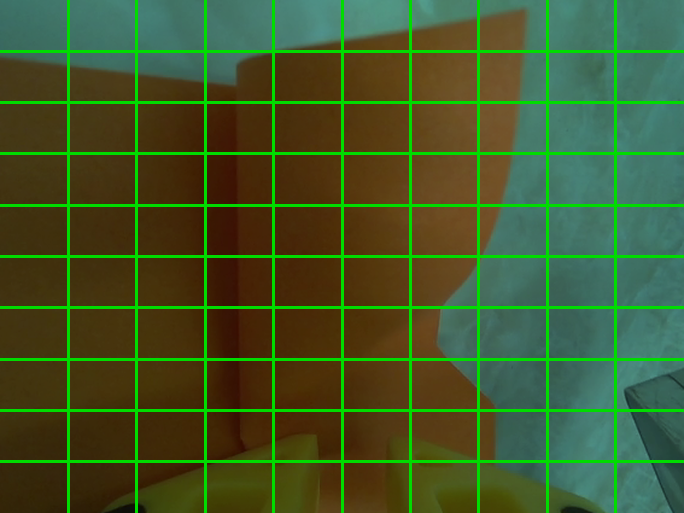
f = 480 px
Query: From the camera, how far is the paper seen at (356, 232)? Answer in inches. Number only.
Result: 3.0
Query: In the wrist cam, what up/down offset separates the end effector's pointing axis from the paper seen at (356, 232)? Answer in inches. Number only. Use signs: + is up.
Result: 1.8
